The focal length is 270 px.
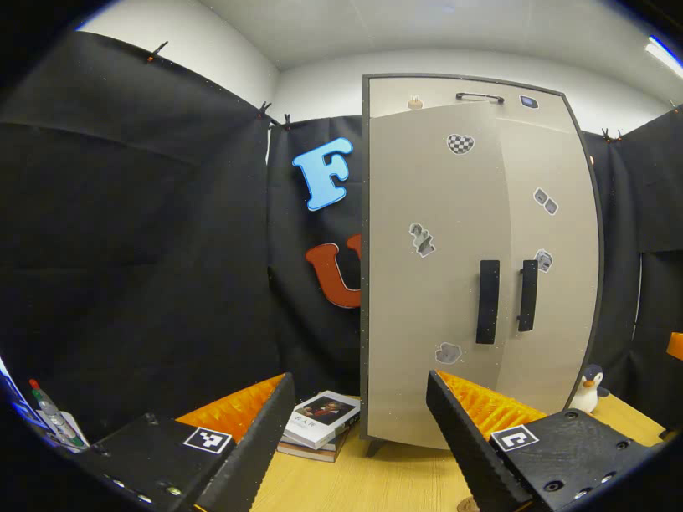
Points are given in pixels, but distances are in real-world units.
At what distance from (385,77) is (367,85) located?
5.0 centimetres

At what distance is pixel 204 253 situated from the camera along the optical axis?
0.80m

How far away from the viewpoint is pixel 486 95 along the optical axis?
1.376 ft

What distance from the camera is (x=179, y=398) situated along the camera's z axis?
0.62m

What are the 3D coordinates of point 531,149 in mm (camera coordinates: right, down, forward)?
(357, -238, 387)

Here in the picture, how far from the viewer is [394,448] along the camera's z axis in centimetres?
55.4

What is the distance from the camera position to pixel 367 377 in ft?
1.59

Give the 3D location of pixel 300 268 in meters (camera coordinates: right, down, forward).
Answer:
(-0.171, 0.060, 1.101)

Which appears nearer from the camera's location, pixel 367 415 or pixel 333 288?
pixel 367 415

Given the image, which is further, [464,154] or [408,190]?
[408,190]

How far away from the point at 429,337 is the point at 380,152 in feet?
1.26

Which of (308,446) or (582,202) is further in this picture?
(308,446)

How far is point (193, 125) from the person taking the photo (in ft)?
2.25

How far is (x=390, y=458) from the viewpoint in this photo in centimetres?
51.0

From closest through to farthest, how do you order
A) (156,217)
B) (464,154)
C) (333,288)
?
(464,154) < (156,217) < (333,288)

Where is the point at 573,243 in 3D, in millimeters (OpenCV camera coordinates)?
(445, -29, 379)

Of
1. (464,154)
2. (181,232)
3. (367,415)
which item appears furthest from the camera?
(181,232)

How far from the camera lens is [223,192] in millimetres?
865

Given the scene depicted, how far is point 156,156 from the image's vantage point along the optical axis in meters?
0.59

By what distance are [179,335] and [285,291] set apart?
1.689ft

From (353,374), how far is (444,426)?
3.600 ft

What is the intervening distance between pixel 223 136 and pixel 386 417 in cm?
108.0

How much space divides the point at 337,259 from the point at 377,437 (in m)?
0.75
